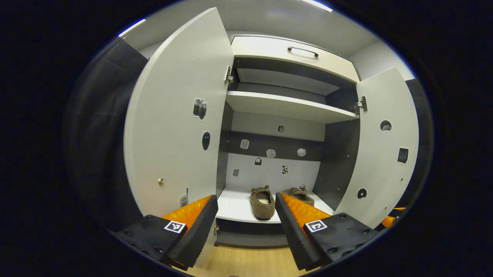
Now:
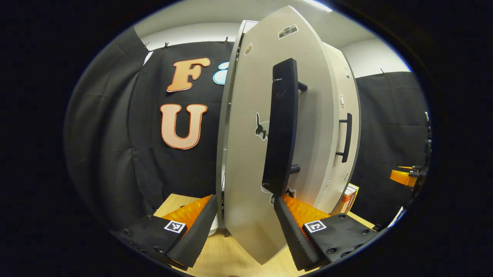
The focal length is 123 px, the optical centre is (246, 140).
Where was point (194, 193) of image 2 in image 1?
hidden
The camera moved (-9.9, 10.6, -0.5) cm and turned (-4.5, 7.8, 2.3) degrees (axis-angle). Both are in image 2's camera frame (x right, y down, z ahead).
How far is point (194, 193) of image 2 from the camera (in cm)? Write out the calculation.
Same point in image 1: hidden, so can't triangulate
Estimated depth: about 75.7 cm
